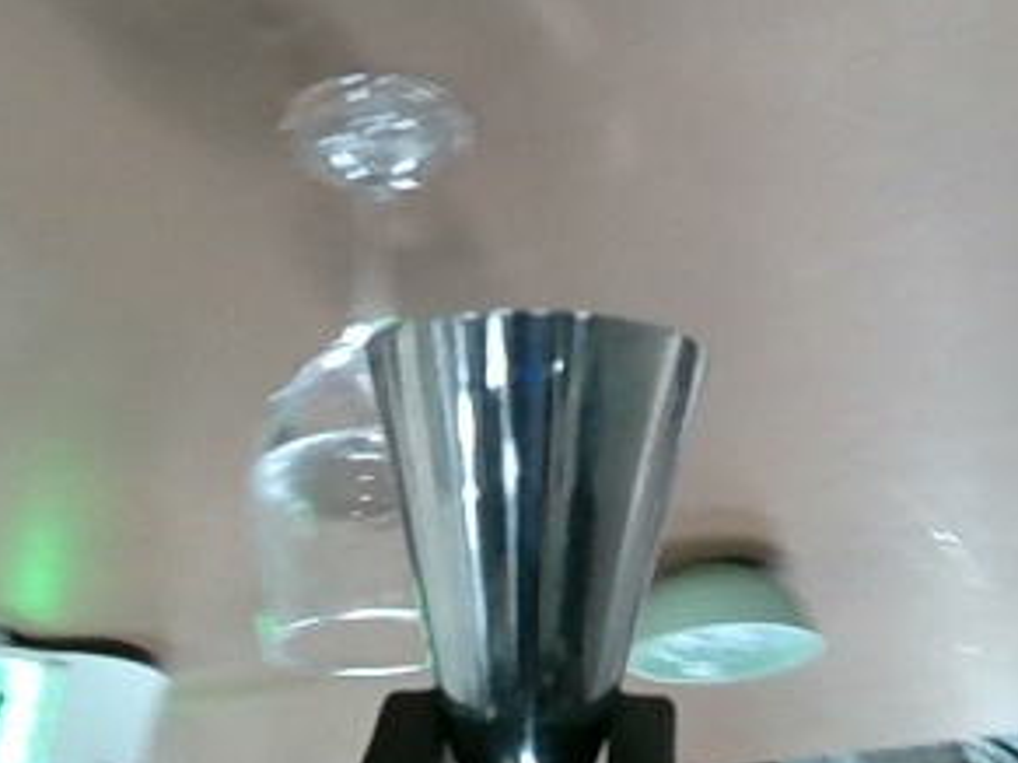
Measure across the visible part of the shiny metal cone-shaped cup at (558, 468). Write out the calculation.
Physical size ≈ 4.3 cm
Endpoints: (525, 311), (608, 701)
Size in pixels = √((608 − 525)² + (701 − 311)²) = 399 px
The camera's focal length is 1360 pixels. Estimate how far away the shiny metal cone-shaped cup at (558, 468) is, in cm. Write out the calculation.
Depth = focal length × physical size / size in pixels = 1360 × 4.3 / 399 = 14.7 cm
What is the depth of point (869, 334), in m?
0.682
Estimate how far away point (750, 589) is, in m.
0.928
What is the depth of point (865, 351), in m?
0.697
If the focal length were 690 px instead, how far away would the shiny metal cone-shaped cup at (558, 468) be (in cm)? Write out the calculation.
Depth = focal length × physical size / size in pixels = 690 × 4.3 / 399 = 7.4 cm
